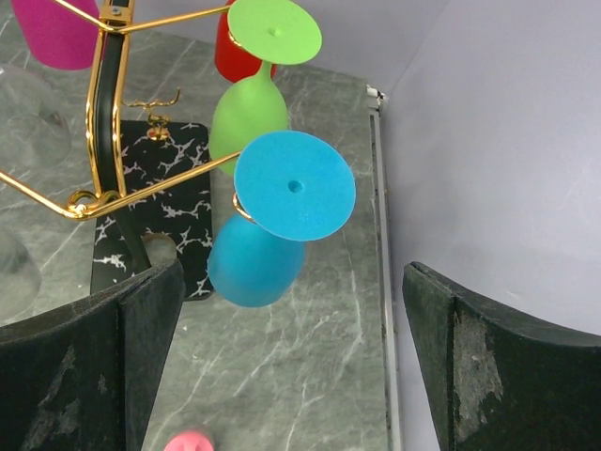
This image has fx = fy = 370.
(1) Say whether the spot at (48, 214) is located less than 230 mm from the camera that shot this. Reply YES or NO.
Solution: NO
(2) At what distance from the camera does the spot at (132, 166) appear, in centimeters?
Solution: 49.5
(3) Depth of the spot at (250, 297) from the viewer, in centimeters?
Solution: 32.0
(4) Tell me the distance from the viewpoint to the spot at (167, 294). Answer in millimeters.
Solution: 132
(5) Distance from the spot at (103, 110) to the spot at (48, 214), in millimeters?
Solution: 315
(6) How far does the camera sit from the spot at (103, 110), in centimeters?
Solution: 22.5
